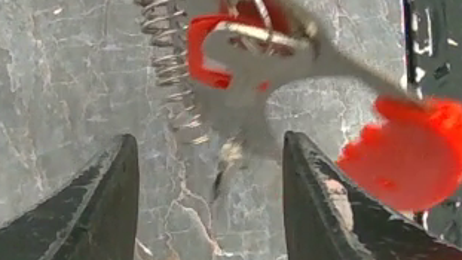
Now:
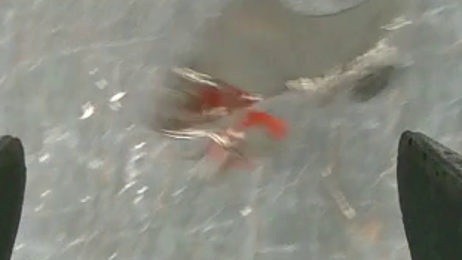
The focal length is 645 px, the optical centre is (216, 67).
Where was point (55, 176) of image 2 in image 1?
out of view
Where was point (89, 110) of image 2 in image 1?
out of view
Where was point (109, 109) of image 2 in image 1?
out of view
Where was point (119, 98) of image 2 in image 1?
out of view
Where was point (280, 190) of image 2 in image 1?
hidden
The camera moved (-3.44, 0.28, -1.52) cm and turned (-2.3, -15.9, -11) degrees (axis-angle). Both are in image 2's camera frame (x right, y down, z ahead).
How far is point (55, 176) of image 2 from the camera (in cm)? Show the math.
In image 1: out of view, so can't triangulate
Depth ≈ 45.8 cm
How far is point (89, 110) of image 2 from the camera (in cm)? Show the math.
In image 1: out of view, so can't triangulate
Depth ≈ 46.8 cm
